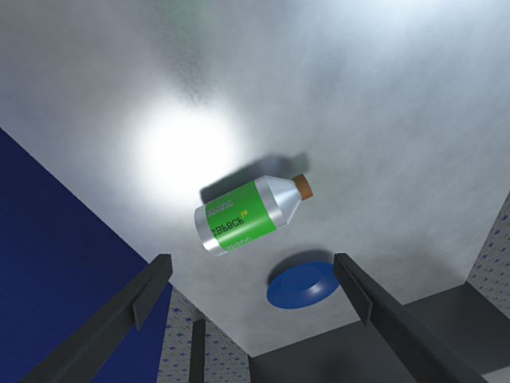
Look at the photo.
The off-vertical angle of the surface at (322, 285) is 62 degrees.
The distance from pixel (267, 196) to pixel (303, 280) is 26.9 cm.
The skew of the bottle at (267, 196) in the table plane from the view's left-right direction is 25 degrees.
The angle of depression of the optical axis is 55 degrees.
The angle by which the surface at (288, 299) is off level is 30 degrees.
